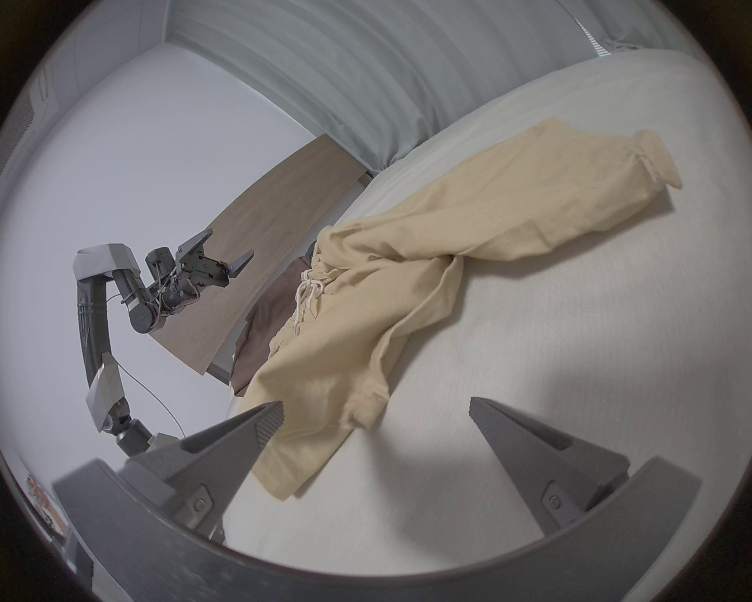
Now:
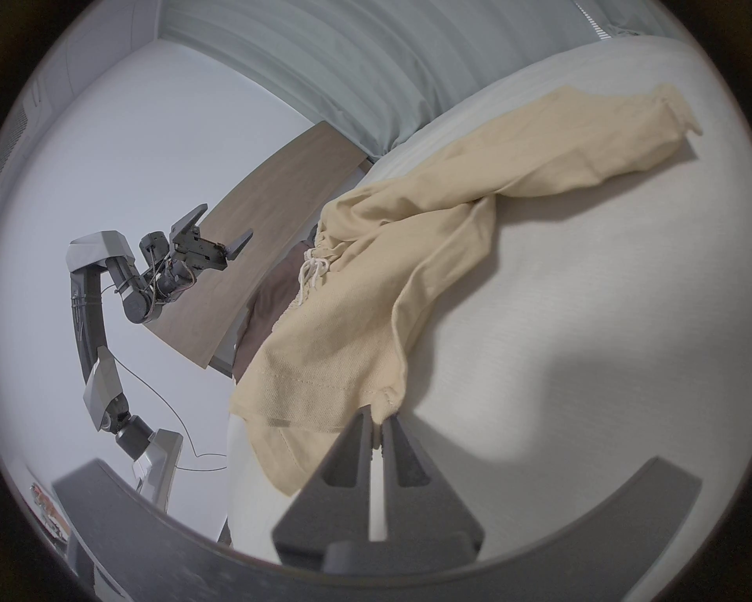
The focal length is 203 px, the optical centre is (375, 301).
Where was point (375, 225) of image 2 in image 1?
[364, 258]
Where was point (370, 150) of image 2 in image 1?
[370, 165]
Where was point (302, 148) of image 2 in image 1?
[303, 161]
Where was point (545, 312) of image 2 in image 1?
[484, 366]
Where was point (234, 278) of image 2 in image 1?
[234, 289]
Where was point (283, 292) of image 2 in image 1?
[281, 308]
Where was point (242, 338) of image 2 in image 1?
[241, 350]
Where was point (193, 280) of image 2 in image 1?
[196, 296]
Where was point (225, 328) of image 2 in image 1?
[223, 337]
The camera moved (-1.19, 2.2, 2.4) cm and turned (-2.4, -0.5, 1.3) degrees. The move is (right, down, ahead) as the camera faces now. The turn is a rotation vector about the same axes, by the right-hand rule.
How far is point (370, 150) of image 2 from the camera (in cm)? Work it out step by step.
In image 1: (370, 165)
Lens distortion: too large to triangulate
Estimated depth ≈ 111.9 cm
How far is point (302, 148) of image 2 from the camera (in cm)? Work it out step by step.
In image 1: (303, 161)
Lens distortion: too large to triangulate
Estimated depth ≈ 94.7 cm
